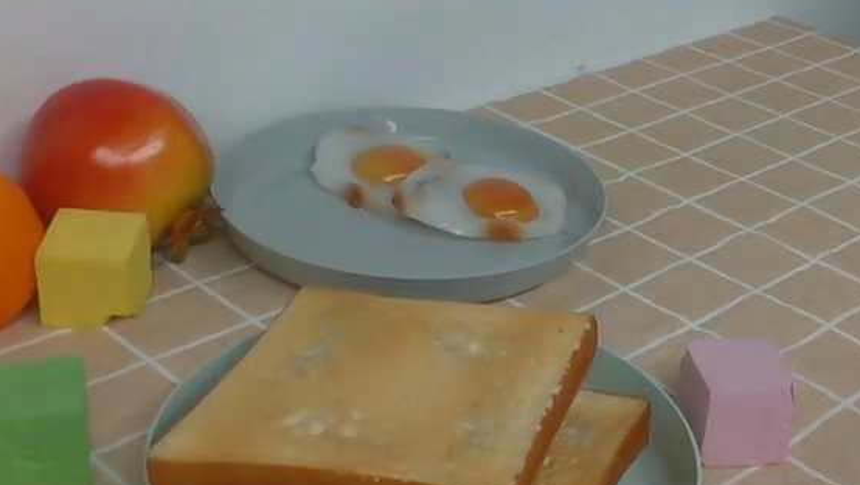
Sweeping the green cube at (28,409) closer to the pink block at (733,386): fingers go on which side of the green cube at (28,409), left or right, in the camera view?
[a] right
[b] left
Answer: b
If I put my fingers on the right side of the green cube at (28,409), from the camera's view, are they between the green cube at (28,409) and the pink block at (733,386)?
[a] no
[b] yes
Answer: b
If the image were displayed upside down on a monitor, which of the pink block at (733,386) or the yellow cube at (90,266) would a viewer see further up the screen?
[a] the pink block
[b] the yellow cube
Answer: a
